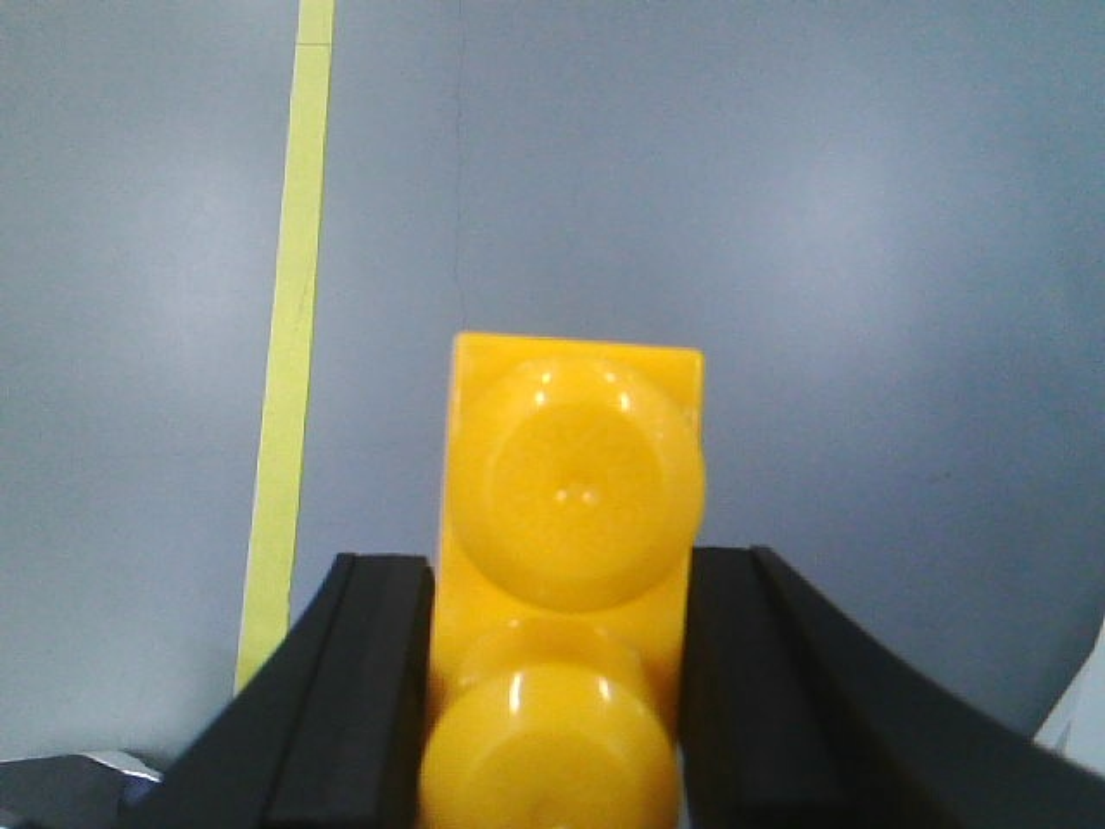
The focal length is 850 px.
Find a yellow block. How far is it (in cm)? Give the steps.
Pixel: (574, 456)
Endpoints: (440, 579), (684, 598)
Size in the image = √((684 - 440)² + (598 - 579)²) = 245 px
Actual size ≈ 3.1 cm
Distance from the camera = focal length · actual size / size in the image = 850 · 3.1 / 245 = 10.8 cm
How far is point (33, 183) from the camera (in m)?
1.226
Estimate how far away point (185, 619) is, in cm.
102.1
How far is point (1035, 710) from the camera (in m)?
1.055
